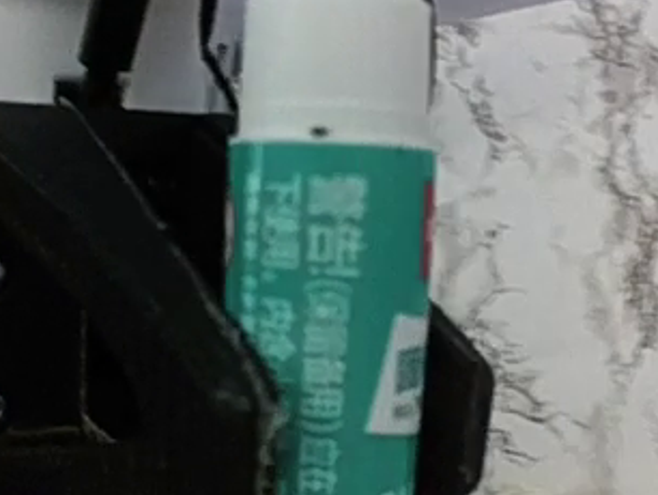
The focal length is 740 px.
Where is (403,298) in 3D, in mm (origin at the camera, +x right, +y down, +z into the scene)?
(6, 4, 64)

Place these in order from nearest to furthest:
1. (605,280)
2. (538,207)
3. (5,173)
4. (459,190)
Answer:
1. (5,173)
2. (605,280)
3. (538,207)
4. (459,190)

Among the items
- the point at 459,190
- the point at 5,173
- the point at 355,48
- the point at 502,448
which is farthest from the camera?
the point at 459,190

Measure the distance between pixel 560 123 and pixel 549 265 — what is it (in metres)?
0.13

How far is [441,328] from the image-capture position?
7.5cm

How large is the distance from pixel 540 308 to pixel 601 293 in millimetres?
39

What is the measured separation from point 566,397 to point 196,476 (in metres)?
0.38

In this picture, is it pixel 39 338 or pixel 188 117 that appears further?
pixel 188 117

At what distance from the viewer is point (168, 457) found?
0.07 m

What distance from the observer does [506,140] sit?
1.792ft

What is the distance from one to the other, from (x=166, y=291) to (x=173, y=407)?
0.037 ft

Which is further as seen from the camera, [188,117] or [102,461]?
[188,117]

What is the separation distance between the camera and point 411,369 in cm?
6.5

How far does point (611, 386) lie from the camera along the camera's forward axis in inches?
15.91

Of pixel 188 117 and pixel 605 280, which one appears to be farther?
pixel 605 280

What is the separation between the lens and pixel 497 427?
41.2cm

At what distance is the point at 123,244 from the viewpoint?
75 millimetres

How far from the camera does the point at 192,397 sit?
6.2cm

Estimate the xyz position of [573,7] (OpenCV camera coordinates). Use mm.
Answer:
(223, -213, 623)

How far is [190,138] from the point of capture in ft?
0.43

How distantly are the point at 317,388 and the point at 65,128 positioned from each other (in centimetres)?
6.3

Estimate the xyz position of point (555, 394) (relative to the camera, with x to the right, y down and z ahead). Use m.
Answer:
(0.132, 0.085, 0.412)

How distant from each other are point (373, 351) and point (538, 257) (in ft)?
1.42
